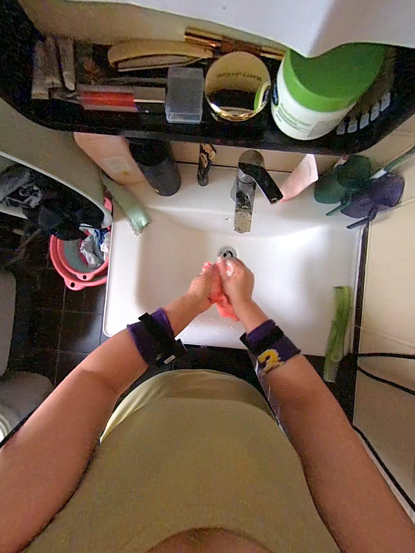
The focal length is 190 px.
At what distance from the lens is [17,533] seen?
149mm

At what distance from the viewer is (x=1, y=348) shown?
1.260 meters

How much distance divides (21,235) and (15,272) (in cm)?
28.9

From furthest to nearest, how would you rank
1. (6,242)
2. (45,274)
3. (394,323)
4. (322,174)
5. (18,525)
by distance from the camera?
(45,274) > (6,242) > (322,174) > (394,323) > (18,525)

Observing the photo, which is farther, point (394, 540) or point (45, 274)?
point (45, 274)

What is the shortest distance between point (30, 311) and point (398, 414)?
1.993 metres

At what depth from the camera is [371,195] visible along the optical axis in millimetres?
429

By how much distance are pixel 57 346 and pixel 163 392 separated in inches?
67.18

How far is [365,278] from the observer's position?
1.639ft

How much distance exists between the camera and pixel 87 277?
795 millimetres

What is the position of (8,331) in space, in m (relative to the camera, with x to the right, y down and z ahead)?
(-1.388, 0.382, 1.292)

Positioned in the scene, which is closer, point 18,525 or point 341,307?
point 18,525

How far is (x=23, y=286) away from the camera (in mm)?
1333

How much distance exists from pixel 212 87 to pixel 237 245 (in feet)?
1.583

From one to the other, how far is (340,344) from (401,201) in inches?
15.06

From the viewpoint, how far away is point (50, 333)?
150.4cm

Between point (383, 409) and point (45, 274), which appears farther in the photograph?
point (45, 274)

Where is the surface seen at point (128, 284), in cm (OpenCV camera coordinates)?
(-23.0, 2.2, 54.1)

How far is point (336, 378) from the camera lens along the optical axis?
520 mm

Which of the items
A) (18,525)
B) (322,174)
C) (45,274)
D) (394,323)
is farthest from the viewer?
(45,274)

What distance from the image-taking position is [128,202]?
51.3 cm

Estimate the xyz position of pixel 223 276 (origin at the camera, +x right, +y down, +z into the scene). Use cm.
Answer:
(3.8, 0.1, 43.4)

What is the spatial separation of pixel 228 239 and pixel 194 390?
1.611 ft
